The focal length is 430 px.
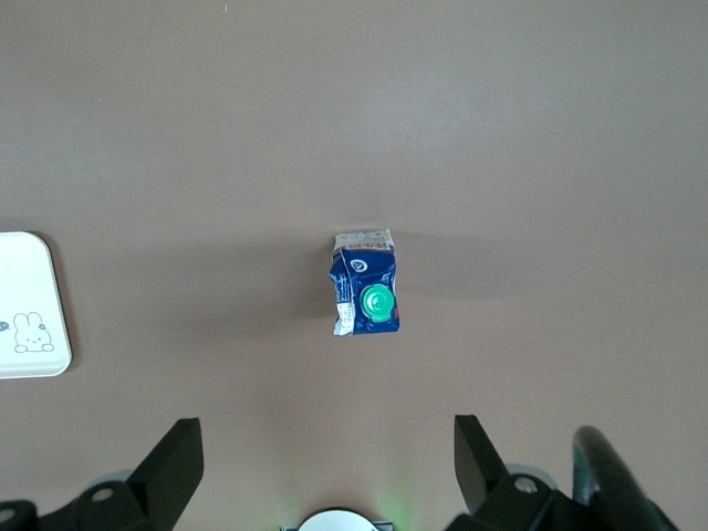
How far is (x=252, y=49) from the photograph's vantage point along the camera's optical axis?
546 mm

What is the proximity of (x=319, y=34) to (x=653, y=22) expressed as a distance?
0.418 metres

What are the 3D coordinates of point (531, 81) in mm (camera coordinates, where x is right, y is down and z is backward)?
(226, -240, -549)

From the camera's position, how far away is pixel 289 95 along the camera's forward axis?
558 mm

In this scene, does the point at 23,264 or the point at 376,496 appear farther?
the point at 376,496

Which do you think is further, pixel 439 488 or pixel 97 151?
pixel 439 488

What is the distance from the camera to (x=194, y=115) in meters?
0.566

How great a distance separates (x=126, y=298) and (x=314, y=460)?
1.259ft

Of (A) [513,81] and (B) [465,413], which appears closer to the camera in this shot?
(A) [513,81]

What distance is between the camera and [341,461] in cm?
68.4

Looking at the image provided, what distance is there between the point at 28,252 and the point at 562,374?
2.630 feet

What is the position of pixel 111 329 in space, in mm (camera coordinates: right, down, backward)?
(-368, 93, -638)

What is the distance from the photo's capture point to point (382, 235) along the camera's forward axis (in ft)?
1.831

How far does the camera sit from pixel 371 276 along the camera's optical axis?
0.415m

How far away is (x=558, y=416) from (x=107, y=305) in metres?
0.703

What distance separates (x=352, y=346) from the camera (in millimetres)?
637

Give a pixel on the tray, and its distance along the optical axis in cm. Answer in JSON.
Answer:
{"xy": [27, 310], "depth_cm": 62.7}

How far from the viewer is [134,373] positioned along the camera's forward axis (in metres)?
0.654
